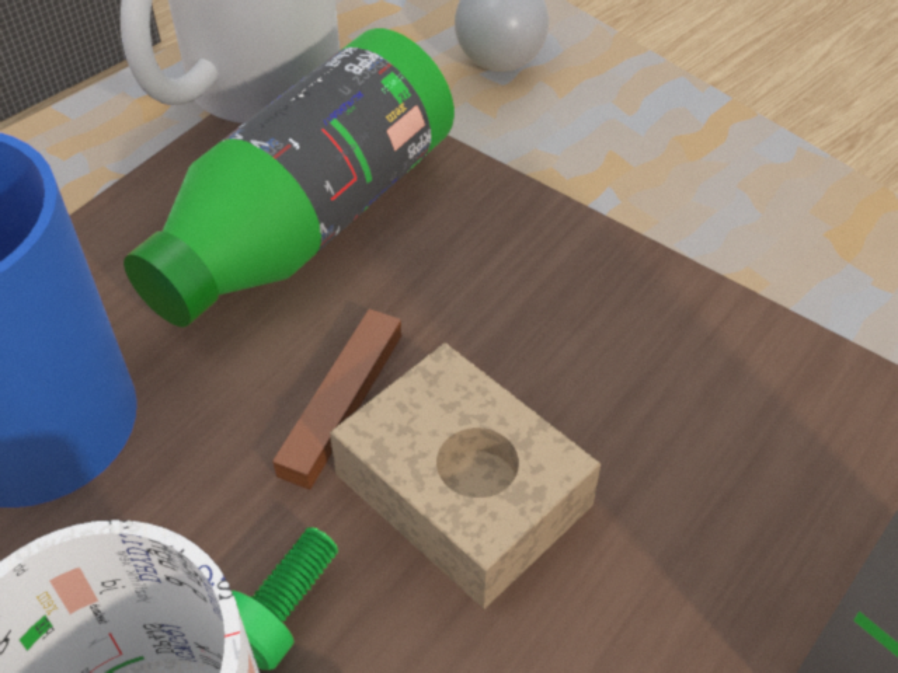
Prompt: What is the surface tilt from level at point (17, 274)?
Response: 90 degrees

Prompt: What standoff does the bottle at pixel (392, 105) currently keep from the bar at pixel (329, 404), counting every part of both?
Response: 28 millimetres

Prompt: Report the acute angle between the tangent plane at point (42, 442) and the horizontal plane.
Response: 90 degrees

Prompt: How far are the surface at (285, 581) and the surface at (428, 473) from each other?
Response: 50 millimetres

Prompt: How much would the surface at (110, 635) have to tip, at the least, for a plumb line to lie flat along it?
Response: 0 degrees

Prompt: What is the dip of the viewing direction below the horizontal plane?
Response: 51 degrees

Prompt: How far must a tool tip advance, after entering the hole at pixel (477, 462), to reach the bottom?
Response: 13 millimetres

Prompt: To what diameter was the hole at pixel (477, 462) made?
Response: 24 millimetres

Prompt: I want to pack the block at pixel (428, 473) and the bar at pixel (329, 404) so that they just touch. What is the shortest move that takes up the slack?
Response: 5 millimetres

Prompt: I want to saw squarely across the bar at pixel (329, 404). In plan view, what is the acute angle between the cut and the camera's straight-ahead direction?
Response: 66 degrees

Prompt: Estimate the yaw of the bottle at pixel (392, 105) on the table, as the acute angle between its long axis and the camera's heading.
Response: 37 degrees

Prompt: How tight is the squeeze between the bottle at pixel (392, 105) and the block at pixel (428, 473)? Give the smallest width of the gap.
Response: 62 millimetres

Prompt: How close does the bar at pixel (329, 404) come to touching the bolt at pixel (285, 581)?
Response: 21 millimetres

